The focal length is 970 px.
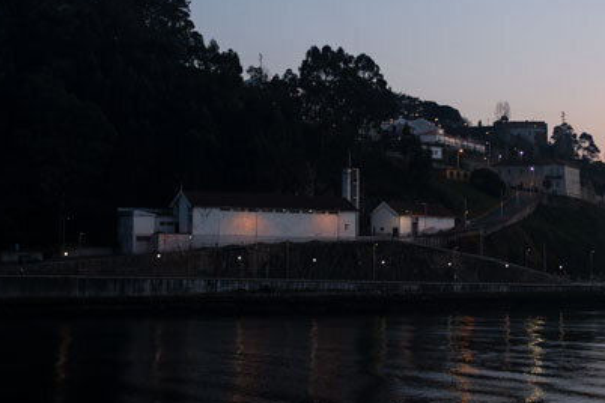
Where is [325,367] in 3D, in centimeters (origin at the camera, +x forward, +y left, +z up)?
(4128, -102, -702)

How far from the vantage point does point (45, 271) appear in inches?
2794

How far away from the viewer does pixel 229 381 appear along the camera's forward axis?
37.1 m

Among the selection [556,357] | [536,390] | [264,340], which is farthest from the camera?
[264,340]

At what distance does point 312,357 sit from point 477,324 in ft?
86.3

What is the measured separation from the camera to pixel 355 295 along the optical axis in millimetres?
80325

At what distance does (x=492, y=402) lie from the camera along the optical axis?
103ft

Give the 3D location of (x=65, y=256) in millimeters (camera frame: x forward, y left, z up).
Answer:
(78093, 18262, -4249)

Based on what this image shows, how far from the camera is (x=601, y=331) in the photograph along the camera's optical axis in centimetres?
6086

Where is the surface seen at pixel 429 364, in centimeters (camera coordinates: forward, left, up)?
(4230, -557, -717)

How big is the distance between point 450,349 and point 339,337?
864cm

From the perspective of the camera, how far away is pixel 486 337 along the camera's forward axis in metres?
56.5

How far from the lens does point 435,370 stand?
40.2m

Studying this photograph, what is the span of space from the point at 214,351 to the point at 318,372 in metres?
9.16

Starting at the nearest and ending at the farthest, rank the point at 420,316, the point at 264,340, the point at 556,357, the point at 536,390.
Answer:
the point at 536,390 < the point at 556,357 < the point at 264,340 < the point at 420,316

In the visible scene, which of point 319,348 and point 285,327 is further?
point 285,327

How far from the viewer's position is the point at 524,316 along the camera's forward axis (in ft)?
256

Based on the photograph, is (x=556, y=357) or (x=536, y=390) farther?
(x=556, y=357)

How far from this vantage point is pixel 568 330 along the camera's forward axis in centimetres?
6190

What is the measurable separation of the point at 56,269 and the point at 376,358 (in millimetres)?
33921

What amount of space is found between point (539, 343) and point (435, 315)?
26772 millimetres

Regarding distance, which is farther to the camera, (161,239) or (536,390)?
(161,239)

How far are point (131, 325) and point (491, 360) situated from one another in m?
26.7
